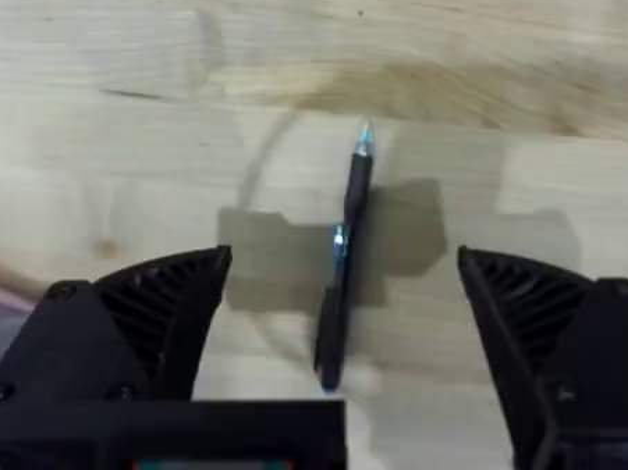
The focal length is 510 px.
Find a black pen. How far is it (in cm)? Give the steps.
Location: (347, 231)
Edge pixels: (324, 388), (363, 129)
Span in pixels = √((363 − 324)² + (388 − 129)²) = 262 px
Physical span ≈ 14.0 cm
Depth = focal length × physical span ÷ span in pixels = 510 × 14.0 ÷ 262 = 27.3 cm
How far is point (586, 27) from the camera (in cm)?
25.3
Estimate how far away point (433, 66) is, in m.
0.259
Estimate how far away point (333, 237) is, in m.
0.273
